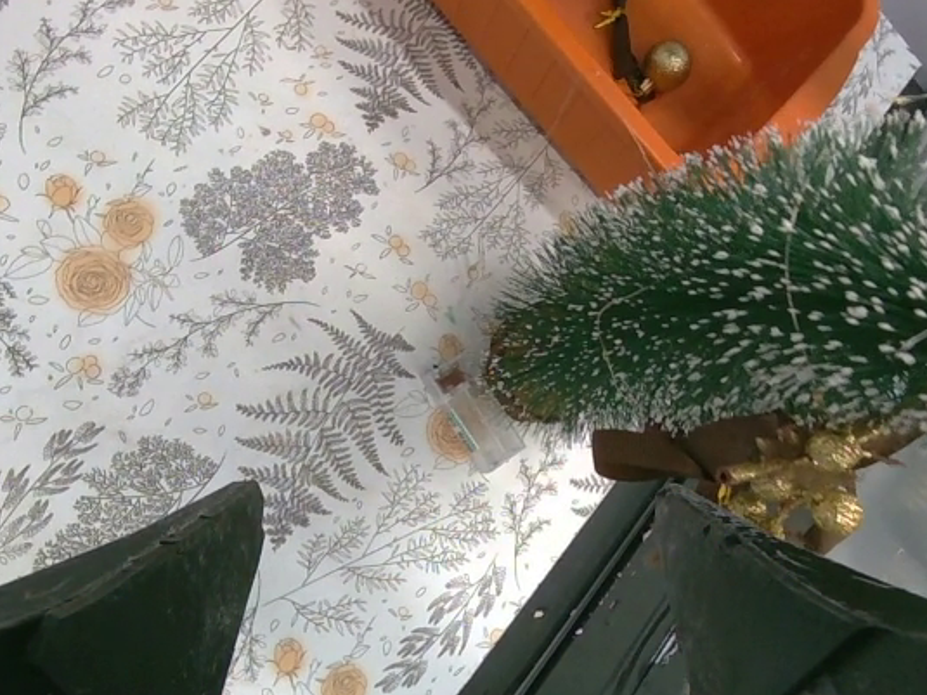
If a marble started at the gold ball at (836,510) and rolled straight toward the left edge of the photo, would it cross the photo's centre line?
A) no
B) yes
B)

If this photo were printed across a two-page spread, which page would the gold ball be on, left or right?
A) left
B) right
B)

With x increasing rightward, is the step dx from the tree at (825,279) to the image centre positive?
A) no
B) yes
A)

In a 1x2 grid whose cells are indexed by decreasing x, which cell contains the tree, column 0 or column 1?
A) column 0
B) column 1
A)

